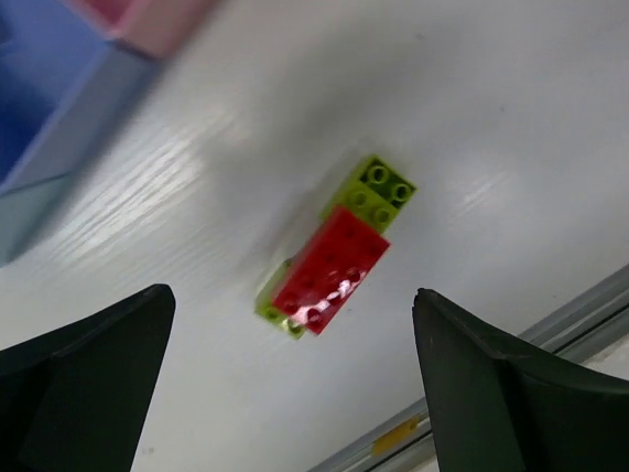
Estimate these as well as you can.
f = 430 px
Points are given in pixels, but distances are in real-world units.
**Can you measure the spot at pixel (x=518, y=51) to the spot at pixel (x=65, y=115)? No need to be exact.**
227 mm

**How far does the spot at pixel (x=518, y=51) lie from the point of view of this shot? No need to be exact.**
241 mm

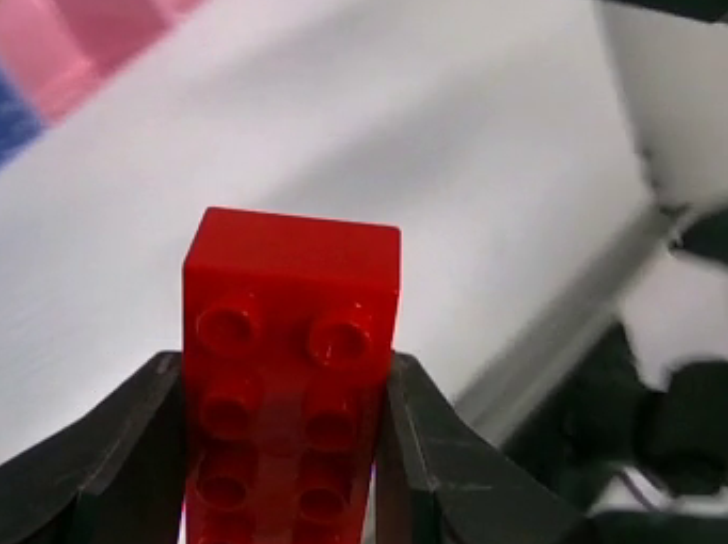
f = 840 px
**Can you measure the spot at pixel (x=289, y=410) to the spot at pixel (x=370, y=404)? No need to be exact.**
13 mm

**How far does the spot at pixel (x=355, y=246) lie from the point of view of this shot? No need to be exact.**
129 mm

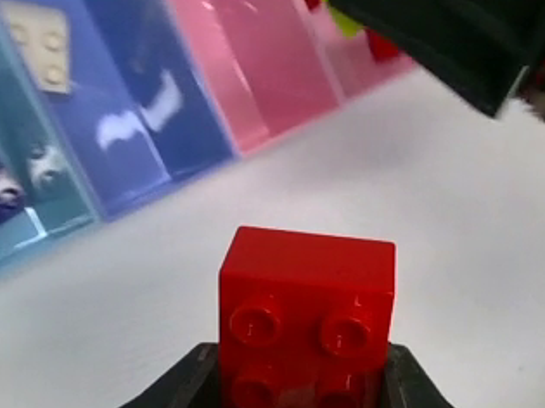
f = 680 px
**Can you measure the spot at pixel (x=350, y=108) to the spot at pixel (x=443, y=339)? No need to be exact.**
181 mm

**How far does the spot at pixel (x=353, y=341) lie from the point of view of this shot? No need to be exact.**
122 mm

